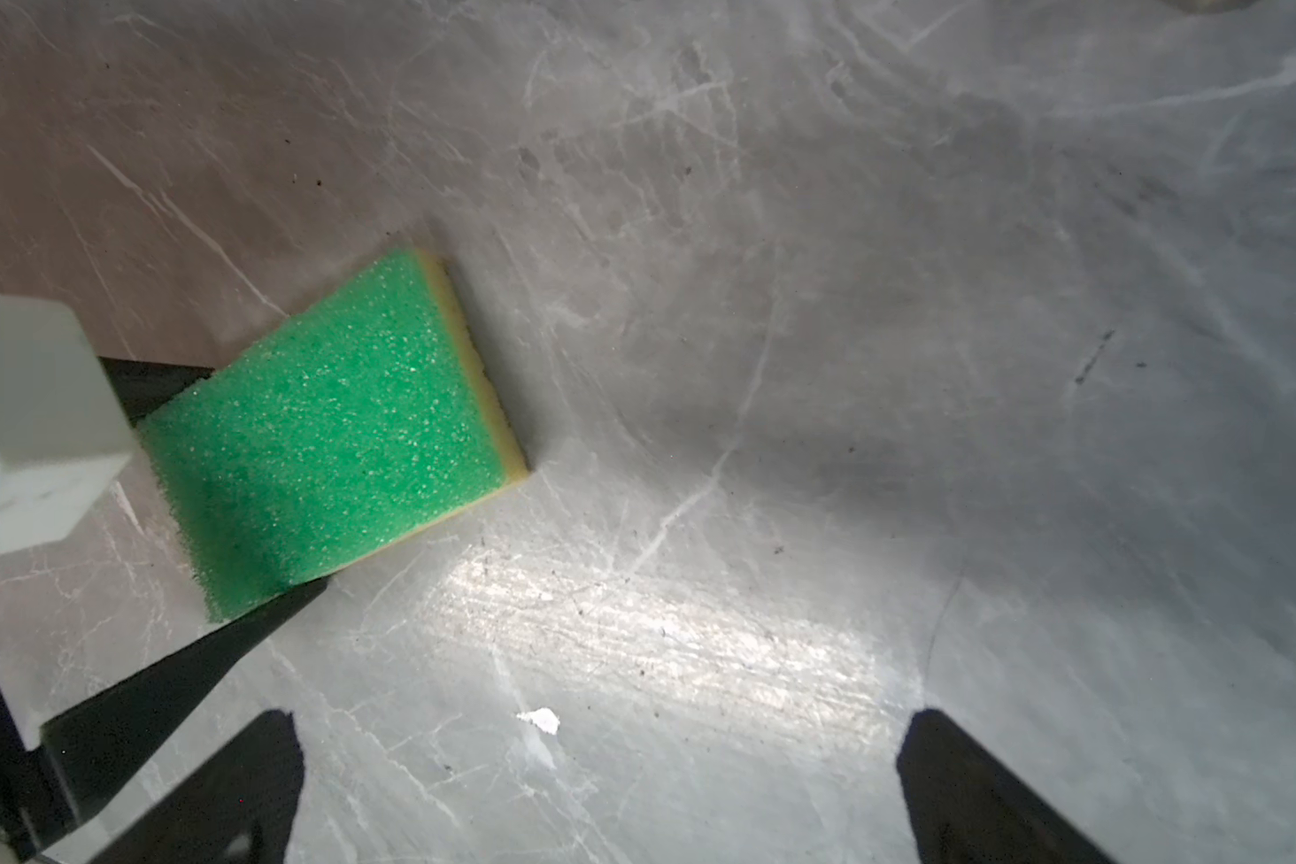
To grasp the green sponge @ 341,437, what opening width is needed, in centimetres? Roughly is fine. Roughly 7 cm
